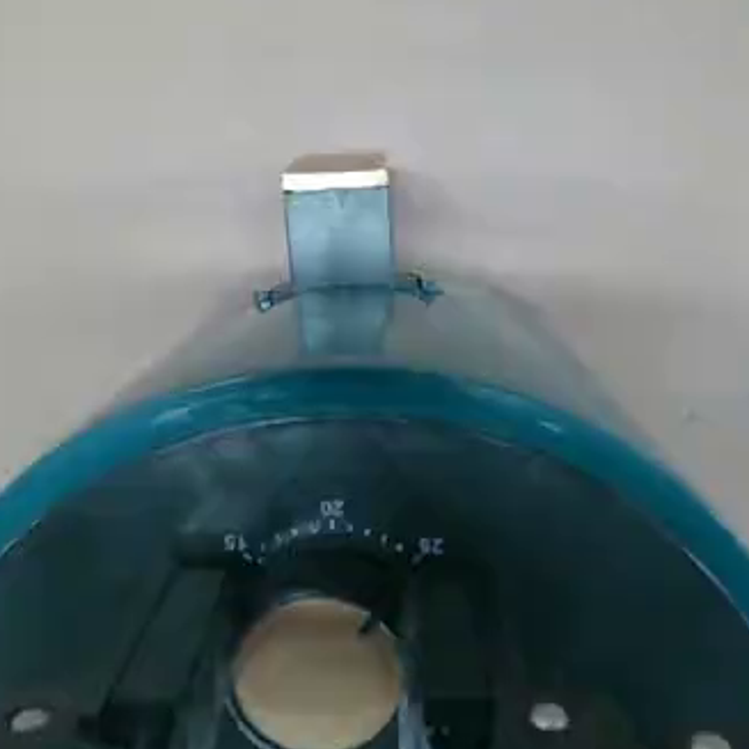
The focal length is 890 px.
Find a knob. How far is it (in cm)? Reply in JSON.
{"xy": [319, 672], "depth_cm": 15.5}
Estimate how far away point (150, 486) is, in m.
0.173
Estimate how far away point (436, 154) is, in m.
0.420
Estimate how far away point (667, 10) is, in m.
0.409
